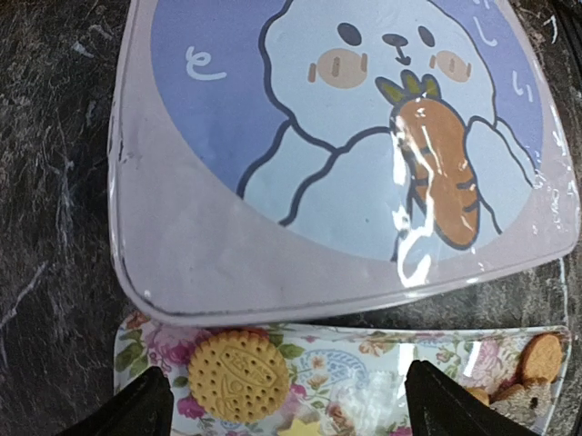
[INFO] vertical end effector jog to the lid at x=320, y=158 in wrist frame (inches): 3 up
[INFO] the tray at x=346, y=371 left/right of gripper: right
